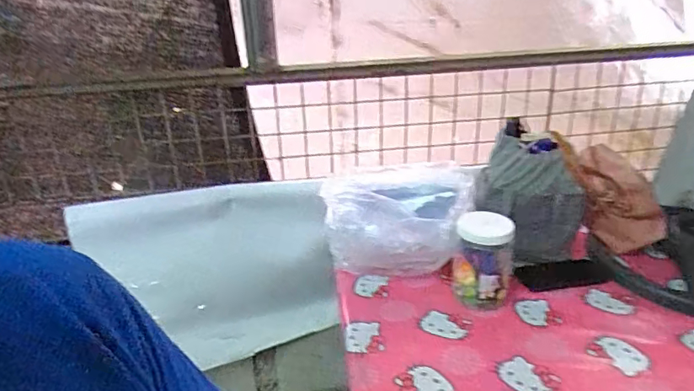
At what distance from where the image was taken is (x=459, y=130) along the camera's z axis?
3.578 feet

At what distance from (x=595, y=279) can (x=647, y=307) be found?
0.339 ft

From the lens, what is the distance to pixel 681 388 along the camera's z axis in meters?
0.697

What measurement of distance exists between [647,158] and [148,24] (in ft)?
3.868

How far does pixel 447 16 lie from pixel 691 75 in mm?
561

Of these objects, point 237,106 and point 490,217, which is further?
point 237,106

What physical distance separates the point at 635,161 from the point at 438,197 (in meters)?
0.536

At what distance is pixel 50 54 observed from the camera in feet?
3.095

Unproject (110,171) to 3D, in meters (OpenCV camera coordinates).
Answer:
(-0.492, -0.050, 1.013)

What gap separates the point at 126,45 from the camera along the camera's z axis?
98.8 cm

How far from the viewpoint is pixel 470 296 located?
88.7 centimetres

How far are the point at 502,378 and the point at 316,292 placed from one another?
0.514 meters

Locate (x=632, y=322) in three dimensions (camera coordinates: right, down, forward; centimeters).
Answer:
(49.3, 21.9, 84.0)

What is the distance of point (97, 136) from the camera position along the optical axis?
0.995 meters

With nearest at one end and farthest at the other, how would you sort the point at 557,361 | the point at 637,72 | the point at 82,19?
the point at 557,361, the point at 82,19, the point at 637,72

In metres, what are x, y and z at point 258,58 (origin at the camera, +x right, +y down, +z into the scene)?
(-0.173, -0.269, 0.955)

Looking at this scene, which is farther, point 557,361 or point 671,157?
point 671,157

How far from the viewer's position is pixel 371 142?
42.24 inches

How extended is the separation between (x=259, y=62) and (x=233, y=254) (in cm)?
42.9

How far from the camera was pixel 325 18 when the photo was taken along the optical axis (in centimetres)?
110.9

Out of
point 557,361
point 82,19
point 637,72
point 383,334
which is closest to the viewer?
point 557,361

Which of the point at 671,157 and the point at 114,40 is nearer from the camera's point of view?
the point at 114,40

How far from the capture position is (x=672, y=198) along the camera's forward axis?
3.987 feet
